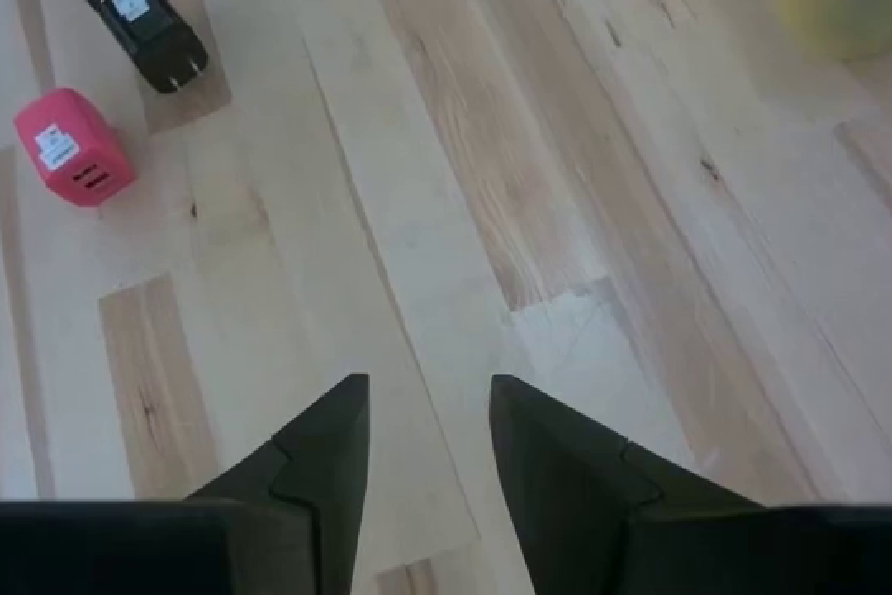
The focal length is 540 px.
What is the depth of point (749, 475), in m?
0.201
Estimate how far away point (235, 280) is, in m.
0.248
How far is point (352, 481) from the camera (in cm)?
8.1
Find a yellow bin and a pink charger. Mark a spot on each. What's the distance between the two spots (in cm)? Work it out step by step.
Yellow bin: at (849, 27), depth ≈ 22.7 cm
Pink charger: at (68, 138), depth ≈ 23.9 cm
Gap in the image plane ≈ 34.3 cm
Depth gap = 23.9 - 22.7 = 1.2 cm
Distance = √(gap in the image plane² + depth gap²) = √(34.3² + 1.2²) = 34.3 cm
